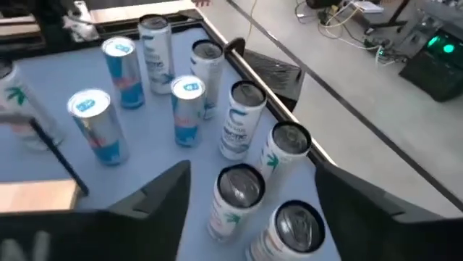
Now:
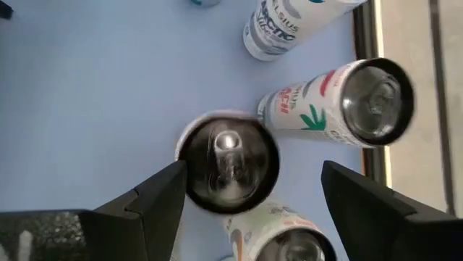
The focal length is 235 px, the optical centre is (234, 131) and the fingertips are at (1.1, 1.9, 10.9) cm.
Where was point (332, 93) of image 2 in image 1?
[270, 142]
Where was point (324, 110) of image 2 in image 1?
[272, 151]
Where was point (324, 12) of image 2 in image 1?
[251, 117]
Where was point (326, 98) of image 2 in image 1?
[270, 146]
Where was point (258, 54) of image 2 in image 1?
[234, 156]
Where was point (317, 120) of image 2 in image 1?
[273, 158]
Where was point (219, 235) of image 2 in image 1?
out of view
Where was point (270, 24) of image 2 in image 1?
[232, 134]
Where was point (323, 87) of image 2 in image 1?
[267, 143]
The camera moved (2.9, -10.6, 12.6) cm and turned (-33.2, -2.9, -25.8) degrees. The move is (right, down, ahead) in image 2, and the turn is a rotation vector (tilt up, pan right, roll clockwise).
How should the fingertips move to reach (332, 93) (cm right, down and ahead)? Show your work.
In image 1: (270, 142)
Lens distortion: small
Corrected for the turn = (270, 142) rotated by (33.2, 2.9, 25.8) degrees = (312, 19)
Parallax in y = 19 - 93 = -74 px
Pixels from centre = 19 - 131 = -112 px
Depth = (focal length · move down - pixels from centre · move ahead) / parallax = (235 · (-10.6) - (-112) · 12.6) / (-74) = (-2491 - (-1411.2)) / (-74) = -1079.8 / (-74) = 14.6 cm
Right of the camera = (x - centre x) · depth / focal length = (332 - 234) · 14.6 / 235 = 6.1 cm
Down from the camera = (y - centre y) · depth / focal length = (93 - 131) · 14.6 / 235 = -2.4 cm
From the fingertips = (right, down, depth) - fingertips = (6.1, -2.4, 14.6) - (1.1, 1.9, 10.9) = (5.0, -4.3, 3.7) cm
Would closing now pinch that exact spot? no
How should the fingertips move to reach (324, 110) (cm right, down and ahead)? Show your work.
In image 1: (272, 151)
Lens distortion: small
Corrected for the turn = (272, 151) rotated by (33.2, 2.9, 25.8) degrees = (308, 30)
Parallax in y = 30 - 110 = -80 px
Pixels from centre = 30 - 131 = -101 px
Depth = (focal length · move down - pixels from centre · move ahead) / parallax = (235 · (-10.6) - (-101) · 12.6) / (-80) = (-2491 - (-1272.6)) / (-80) = -1218.4 / (-80) = 15.2 cm
Right of the camera = (x - centre x) · depth / focal length = (324 - 234) · 15.2 / 235 = 5.8 cm
Down from the camera = (y - centre y) · depth / focal length = (110 - 131) · 15.2 / 235 = -1.4 cm
From the fingertips = (right, down, depth) - fingertips = (5.8, -1.4, 15.2) - (1.1, 1.9, 10.9) = (4.7, -3.3, 4.3) cm
Would closing now pinch that exact spot? no
